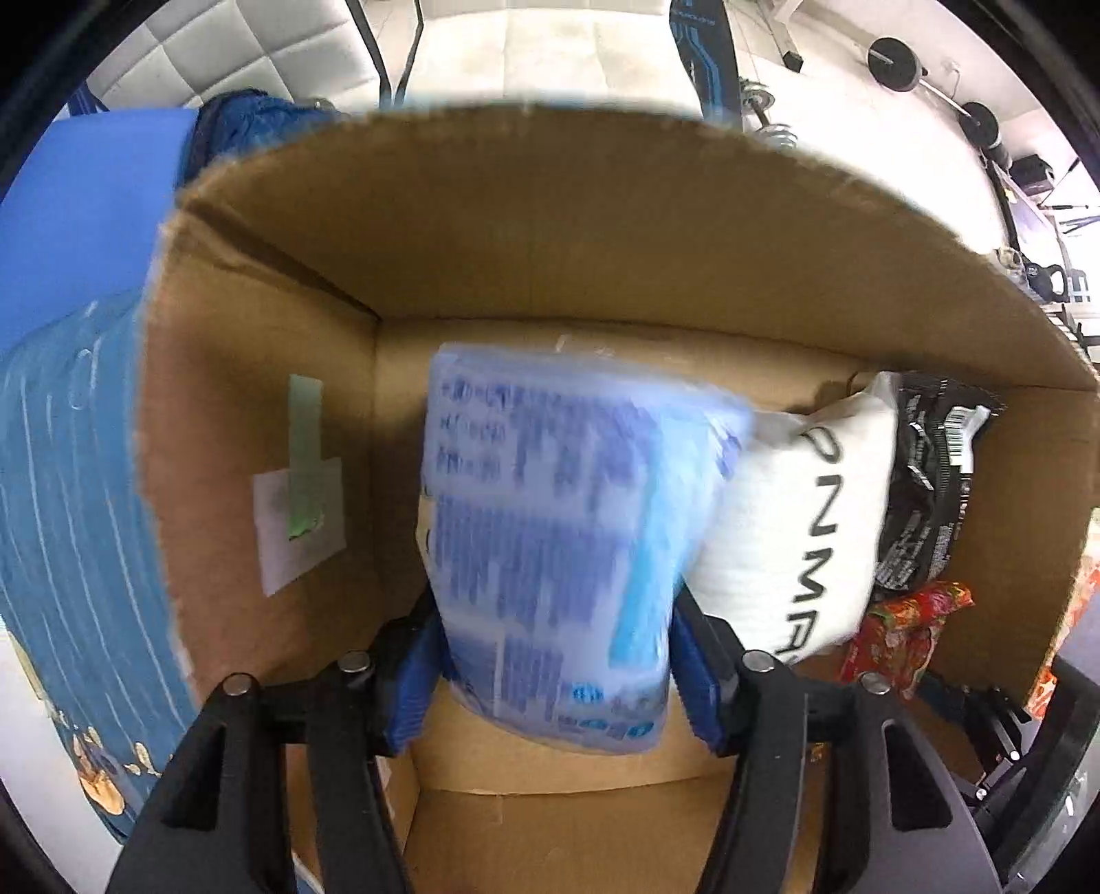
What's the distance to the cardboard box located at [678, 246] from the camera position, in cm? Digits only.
8.0
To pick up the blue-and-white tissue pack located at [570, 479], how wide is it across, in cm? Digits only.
5.8
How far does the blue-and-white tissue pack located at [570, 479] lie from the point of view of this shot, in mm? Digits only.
79
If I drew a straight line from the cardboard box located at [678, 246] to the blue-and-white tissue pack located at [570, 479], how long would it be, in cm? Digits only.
5.6
